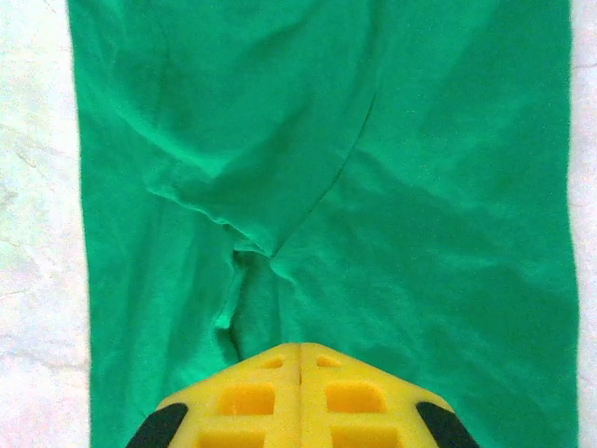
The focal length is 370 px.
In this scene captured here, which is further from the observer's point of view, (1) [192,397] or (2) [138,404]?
(2) [138,404]

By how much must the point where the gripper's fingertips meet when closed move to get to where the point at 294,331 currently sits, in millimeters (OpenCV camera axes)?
(-1, 12, 70)

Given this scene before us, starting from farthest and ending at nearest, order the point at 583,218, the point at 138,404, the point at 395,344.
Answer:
the point at 138,404
the point at 395,344
the point at 583,218

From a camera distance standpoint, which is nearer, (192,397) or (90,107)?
(192,397)

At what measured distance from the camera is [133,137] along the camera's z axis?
201 mm

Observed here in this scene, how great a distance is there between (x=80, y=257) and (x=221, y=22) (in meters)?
0.17

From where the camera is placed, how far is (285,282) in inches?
6.56

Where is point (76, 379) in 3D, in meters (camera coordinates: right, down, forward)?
(-0.144, 0.101, 0.239)

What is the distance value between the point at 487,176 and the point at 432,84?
42 millimetres

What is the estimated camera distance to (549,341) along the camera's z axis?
0.13 m

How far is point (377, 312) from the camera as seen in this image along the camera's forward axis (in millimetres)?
153

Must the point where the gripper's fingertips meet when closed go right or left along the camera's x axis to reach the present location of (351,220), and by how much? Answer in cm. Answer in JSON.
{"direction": "right", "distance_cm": 2.3}

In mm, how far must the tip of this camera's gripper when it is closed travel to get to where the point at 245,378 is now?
24

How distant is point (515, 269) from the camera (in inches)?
5.32

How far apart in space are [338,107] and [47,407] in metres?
0.28

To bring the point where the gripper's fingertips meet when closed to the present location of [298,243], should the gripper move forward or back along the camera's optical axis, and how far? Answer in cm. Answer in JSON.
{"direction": "forward", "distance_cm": 6.7}

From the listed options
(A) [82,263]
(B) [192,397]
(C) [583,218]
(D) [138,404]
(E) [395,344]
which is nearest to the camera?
(B) [192,397]

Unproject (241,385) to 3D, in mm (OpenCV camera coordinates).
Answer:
(-10, 31, 70)

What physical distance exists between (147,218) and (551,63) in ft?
0.64

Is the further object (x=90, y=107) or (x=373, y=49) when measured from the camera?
(x=90, y=107)

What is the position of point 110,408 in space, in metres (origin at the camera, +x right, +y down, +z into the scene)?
(-0.110, 0.110, 0.218)

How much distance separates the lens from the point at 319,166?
0.528ft

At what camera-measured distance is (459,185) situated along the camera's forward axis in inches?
5.56

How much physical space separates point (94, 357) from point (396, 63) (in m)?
0.24

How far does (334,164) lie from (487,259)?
72 mm

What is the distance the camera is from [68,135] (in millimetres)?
232

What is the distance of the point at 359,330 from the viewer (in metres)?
0.15
